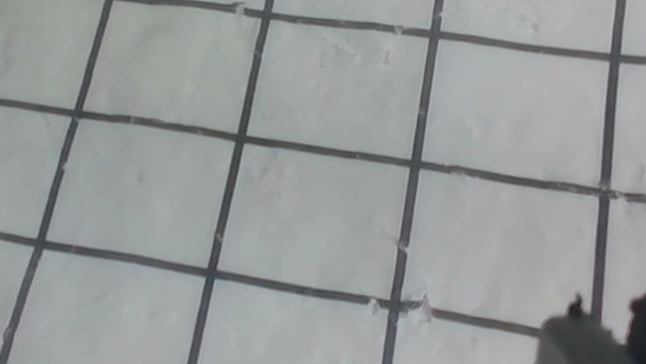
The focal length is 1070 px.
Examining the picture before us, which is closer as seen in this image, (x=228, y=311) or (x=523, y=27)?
(x=228, y=311)

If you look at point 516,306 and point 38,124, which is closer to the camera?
point 516,306

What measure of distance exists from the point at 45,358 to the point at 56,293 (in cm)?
1.8

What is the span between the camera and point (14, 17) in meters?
0.315

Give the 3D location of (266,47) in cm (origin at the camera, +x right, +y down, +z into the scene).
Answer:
(-1.6, -3.9, 30.9)

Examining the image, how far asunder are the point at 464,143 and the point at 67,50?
118 mm

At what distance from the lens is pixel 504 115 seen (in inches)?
11.78

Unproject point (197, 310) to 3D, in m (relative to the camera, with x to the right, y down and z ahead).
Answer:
(-0.033, 0.034, 0.279)

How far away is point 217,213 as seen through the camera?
290mm

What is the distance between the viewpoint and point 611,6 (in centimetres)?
31.1

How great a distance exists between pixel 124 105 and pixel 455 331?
11.0 cm

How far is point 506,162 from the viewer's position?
0.294 m

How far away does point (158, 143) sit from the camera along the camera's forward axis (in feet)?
0.977

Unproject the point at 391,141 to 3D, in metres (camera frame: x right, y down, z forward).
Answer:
(0.019, -0.011, 0.297)

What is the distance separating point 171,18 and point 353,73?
0.186 feet

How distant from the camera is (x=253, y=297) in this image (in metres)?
0.280

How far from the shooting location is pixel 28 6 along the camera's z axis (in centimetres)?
31.6

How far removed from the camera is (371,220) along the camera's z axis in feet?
0.945

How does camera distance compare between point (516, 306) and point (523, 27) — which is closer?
point (516, 306)

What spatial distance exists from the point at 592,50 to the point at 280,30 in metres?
0.086
